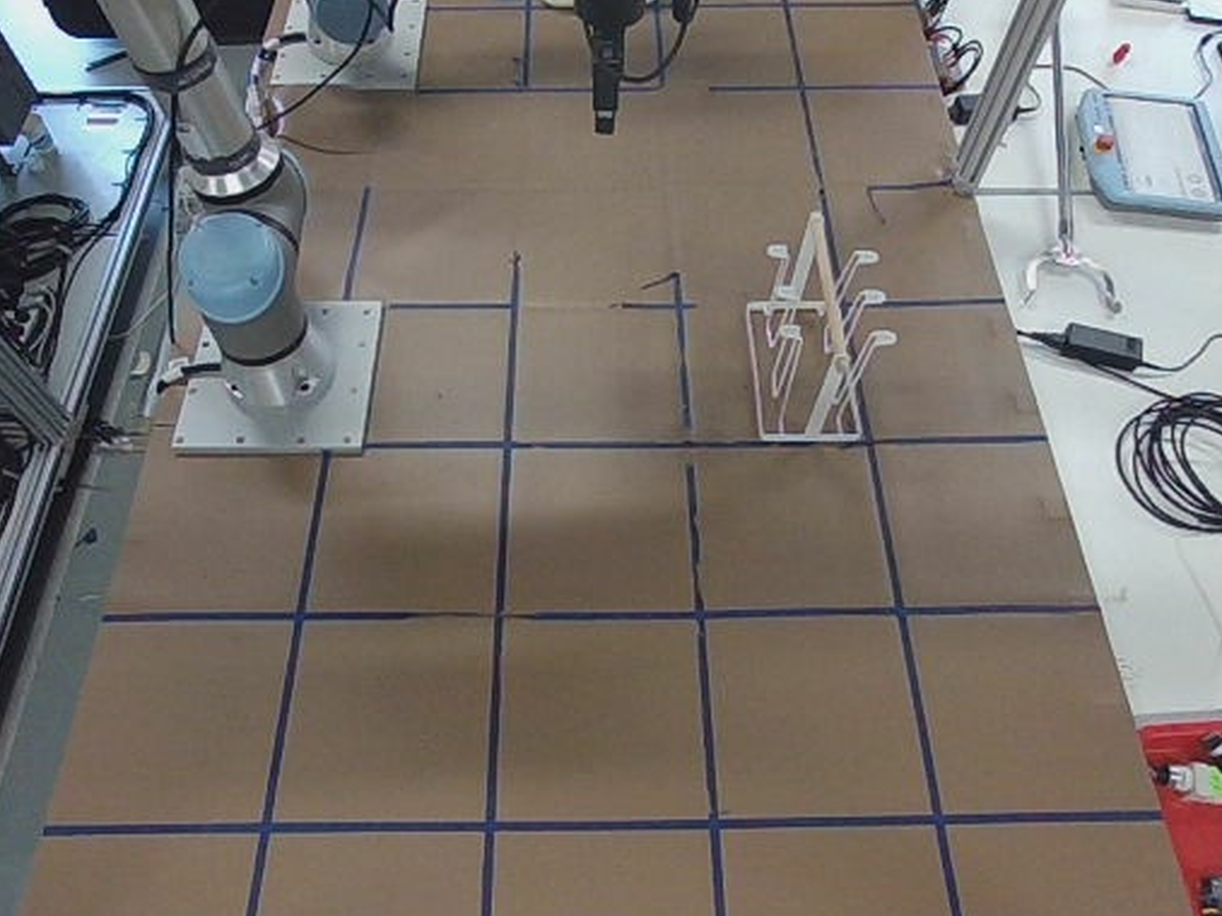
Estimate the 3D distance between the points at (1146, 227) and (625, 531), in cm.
105.2
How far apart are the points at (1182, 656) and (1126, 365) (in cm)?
45.1
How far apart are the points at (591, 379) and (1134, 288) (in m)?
0.89
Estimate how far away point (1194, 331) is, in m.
1.35
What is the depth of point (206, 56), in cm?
94.8
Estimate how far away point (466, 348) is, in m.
1.26
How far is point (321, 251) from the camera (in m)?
1.35
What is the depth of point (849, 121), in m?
1.49
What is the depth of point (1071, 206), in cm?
147.8
